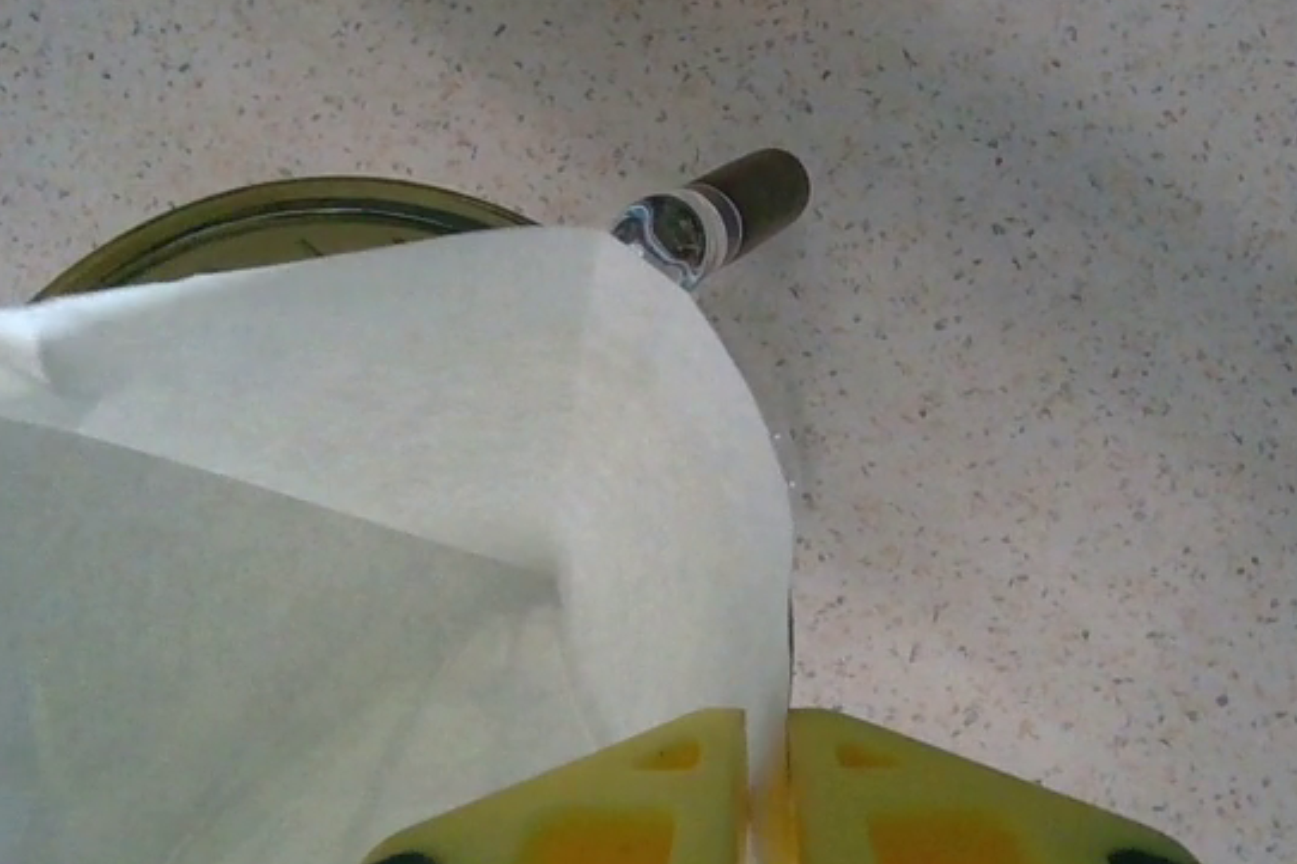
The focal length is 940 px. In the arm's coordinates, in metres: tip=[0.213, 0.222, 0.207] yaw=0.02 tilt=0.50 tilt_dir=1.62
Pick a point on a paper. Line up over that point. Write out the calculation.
Paper: pixel (374, 534)
Where the gripper would land: (777, 546)
Offset right in the picture ≈ -0.064 m
Offset up in the picture ≈ 0.017 m
Picture right, in the arm's axes = (cos(yaw), sin(yaw)) = (cos(0.02), sin(0.02)) = (1.000, 0.020)
Picture up, in the arm's axes = (-sin(yaw), cos(yaw)) = (-0.020, 1.000)
Move = offset right · picture right + offset up · picture up = -0.064 · (1.000, 0.020) + 0.017 · (-0.020, 1.000) = (-0.064, 0.016) m
Target = tip + move = (0.213, 0.222) + (-0.064, 0.016) = (0.149, 0.238) m
Distance to move = √((-0.064)² + 0.016²) = 0.066 m
Lined up before moving (within 0.02 m)? 0.066 ≥ 0.02, so no
